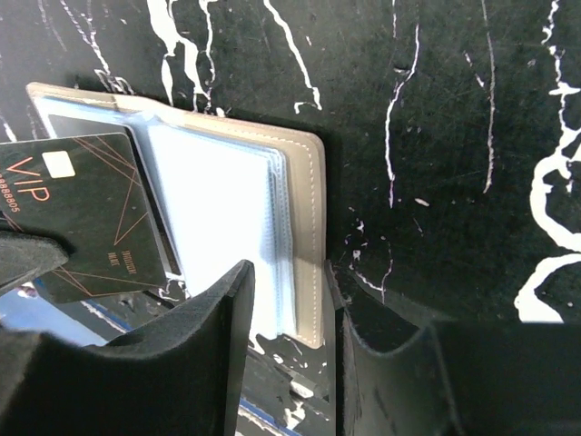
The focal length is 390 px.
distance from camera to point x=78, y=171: 6.4 in
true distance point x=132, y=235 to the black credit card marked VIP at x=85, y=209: 0.9 in
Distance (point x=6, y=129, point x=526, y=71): 11.6 in
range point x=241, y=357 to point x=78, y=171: 4.0 in
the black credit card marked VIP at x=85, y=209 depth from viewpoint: 6.8 in
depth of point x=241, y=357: 4.9 in
